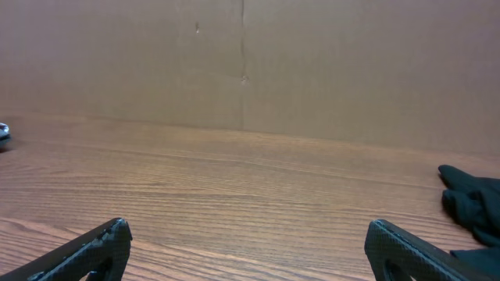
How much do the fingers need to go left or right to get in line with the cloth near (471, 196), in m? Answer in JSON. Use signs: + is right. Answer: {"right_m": 0.31}
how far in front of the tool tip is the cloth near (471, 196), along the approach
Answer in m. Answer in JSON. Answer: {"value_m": 0.22}
